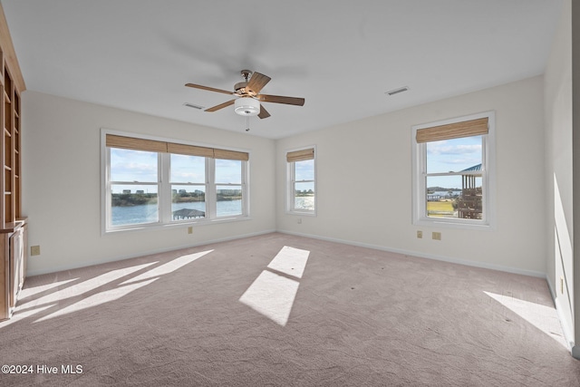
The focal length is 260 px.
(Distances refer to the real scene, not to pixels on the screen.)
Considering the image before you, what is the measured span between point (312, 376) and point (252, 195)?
4.88m

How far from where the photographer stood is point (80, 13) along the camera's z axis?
1.97 meters

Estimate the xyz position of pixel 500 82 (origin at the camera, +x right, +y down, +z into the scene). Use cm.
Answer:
(273, -143, 332)

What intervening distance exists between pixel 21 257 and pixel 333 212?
4.72 meters

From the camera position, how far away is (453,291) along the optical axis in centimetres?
278

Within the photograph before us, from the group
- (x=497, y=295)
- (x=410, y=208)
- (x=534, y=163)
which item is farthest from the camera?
(x=410, y=208)

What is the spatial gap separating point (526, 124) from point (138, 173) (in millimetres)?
5811

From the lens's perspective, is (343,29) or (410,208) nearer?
(343,29)

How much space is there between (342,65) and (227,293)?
2.79 meters

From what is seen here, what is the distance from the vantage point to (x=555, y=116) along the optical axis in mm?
2336

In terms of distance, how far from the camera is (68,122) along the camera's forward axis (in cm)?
368

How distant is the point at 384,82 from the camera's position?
3.27 meters

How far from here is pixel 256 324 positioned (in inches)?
84.2

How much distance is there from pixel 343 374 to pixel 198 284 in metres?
2.07

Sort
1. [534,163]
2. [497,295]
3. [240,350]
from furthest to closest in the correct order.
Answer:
[534,163], [497,295], [240,350]

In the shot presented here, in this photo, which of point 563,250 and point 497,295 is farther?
point 497,295

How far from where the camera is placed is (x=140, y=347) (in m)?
1.83

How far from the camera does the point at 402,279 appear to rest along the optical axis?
10.3ft

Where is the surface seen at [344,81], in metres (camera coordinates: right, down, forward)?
(0.69, -1.41, 3.21)

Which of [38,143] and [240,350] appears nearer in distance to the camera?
[240,350]

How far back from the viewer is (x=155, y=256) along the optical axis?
439cm

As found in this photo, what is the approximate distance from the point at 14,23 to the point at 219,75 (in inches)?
66.2

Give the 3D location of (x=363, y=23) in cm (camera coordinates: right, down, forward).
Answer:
(61, -141, 212)
